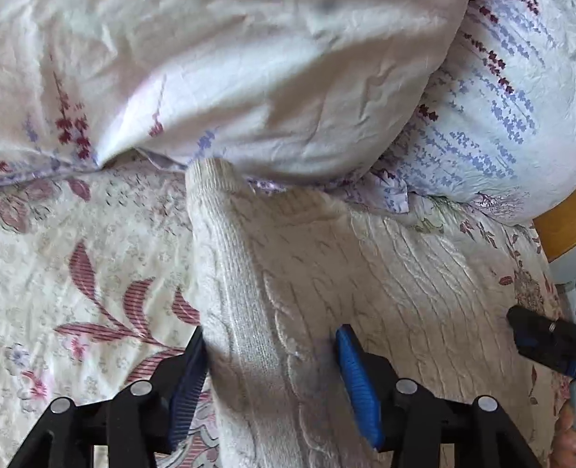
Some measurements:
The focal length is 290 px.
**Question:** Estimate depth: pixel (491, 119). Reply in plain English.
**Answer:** 22.6 cm from the camera.

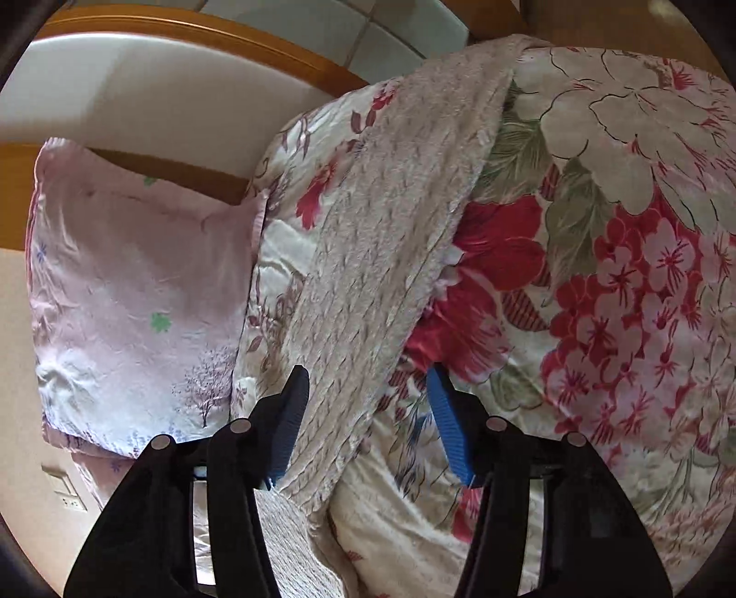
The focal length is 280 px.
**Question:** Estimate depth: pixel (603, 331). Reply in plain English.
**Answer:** 6.8 cm from the camera.

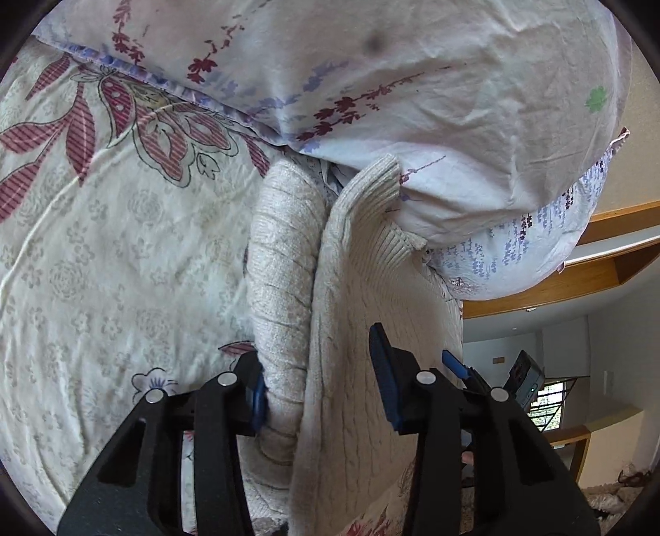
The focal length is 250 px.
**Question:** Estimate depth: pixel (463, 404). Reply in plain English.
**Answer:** 6.5 cm from the camera.

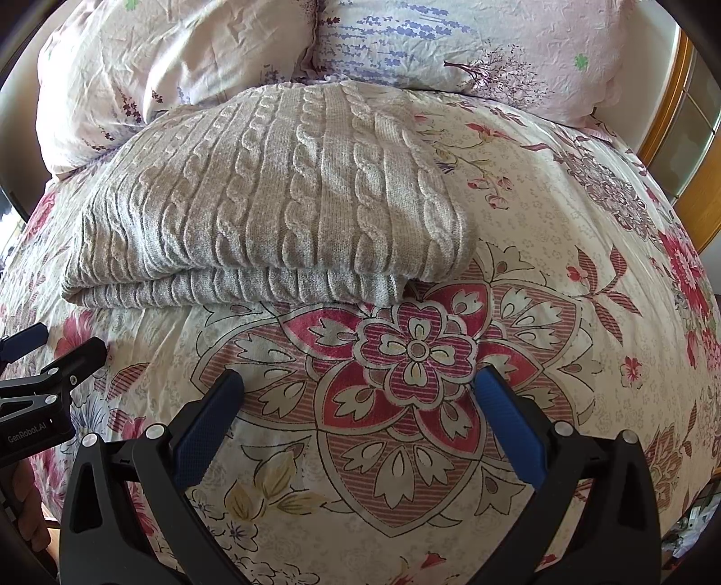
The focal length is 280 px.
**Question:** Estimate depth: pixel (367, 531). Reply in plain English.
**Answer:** 7.7 cm from the camera.

